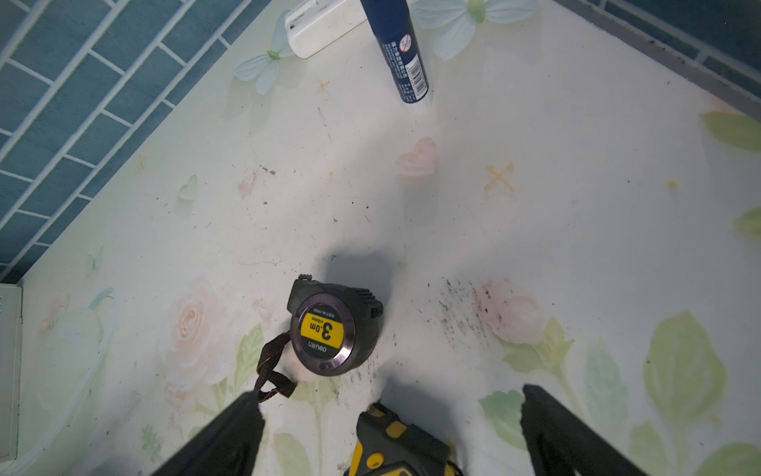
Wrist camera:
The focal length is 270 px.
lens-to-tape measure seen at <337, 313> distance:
179 millimetres.
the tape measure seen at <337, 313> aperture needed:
63 millimetres.
